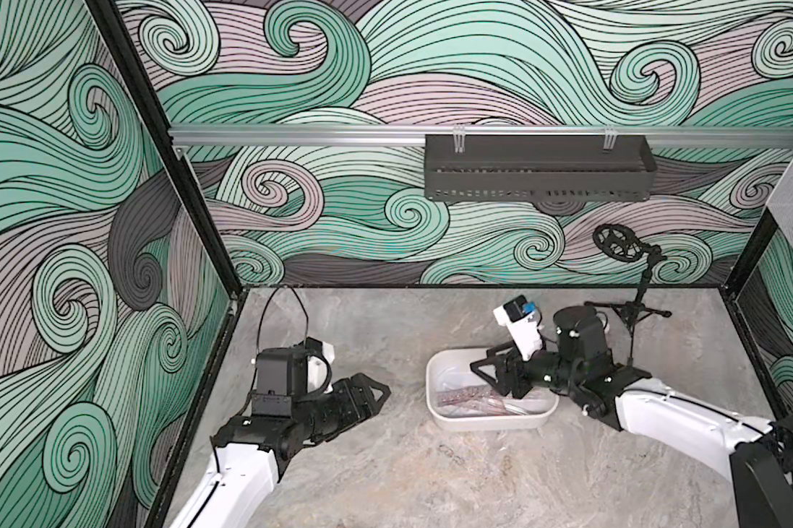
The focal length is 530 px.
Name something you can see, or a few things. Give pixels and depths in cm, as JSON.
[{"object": "black tripod microphone stand", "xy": [623, 243], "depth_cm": 98.4}]
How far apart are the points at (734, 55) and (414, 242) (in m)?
0.688
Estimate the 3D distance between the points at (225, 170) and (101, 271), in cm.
33.1
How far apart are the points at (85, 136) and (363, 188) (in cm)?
46.9
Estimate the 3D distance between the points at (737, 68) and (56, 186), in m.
1.084
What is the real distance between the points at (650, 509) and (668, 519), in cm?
3.1
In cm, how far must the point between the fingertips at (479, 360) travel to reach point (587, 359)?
21.8
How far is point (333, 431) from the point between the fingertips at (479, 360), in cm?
26.3
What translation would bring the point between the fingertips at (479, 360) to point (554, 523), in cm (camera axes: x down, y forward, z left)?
27.4, 0.8, -12.6
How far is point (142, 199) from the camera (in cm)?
93.2
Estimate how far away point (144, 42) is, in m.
0.864
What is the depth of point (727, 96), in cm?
93.5
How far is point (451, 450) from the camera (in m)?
0.969
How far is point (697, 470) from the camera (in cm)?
93.8
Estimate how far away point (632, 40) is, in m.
0.872
